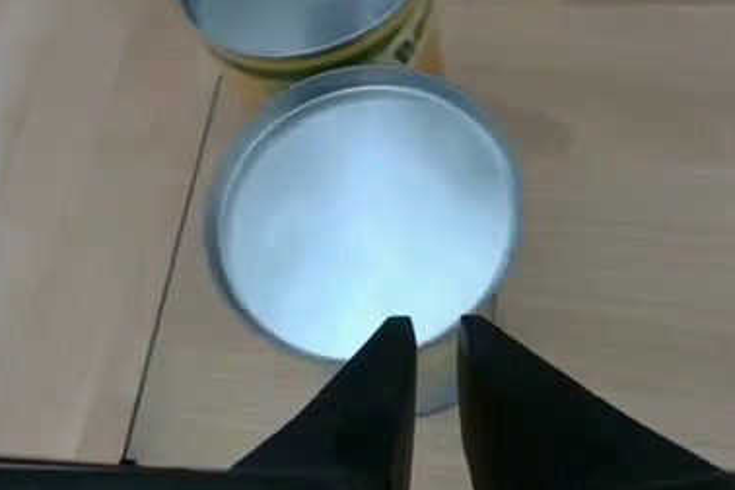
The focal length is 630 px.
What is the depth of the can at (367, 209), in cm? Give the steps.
True size ≈ 6.4 cm
Opposite edges: (307, 355), (423, 75)
Apparent size = √((423 − 307)² + (355 − 75)²) = 303 px
Depth = focal length × true size / apparent size = 630 × 6.4 / 303 = 13.3 cm
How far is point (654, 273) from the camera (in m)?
0.214
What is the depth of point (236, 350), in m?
0.226
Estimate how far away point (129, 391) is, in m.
0.274
